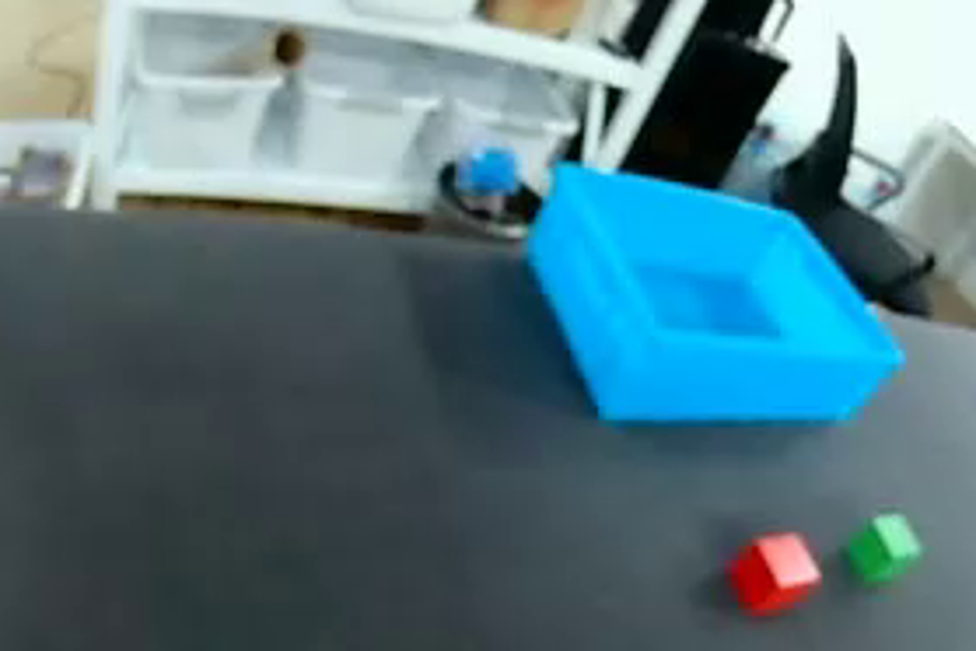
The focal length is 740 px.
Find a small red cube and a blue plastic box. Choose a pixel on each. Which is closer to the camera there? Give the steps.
Small red cube: pixel (771, 572), depth ≈ 36.0 cm
Blue plastic box: pixel (701, 309), depth ≈ 55.3 cm
Compare the depths: 36.0 < 55.3
Answer: small red cube
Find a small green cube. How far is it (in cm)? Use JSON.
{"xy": [886, 547], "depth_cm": 41.3}
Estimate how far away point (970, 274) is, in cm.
301.5
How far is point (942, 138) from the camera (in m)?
2.423
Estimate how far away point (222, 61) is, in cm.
125.9
